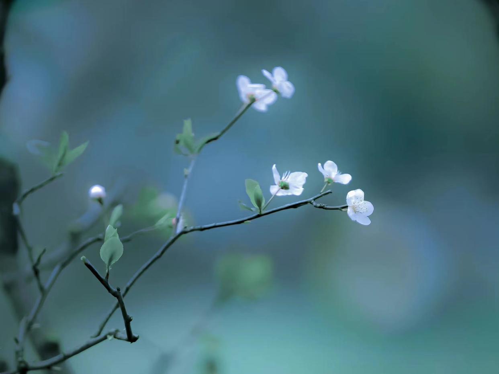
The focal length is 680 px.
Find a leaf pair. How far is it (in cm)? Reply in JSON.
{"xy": [57, 155], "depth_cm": 46.2}
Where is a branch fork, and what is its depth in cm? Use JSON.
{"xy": [118, 297], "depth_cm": 38.0}
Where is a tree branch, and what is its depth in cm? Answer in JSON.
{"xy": [193, 229], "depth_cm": 42.8}
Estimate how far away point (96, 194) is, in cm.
47.1
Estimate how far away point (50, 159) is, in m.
0.472
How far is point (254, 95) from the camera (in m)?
0.497
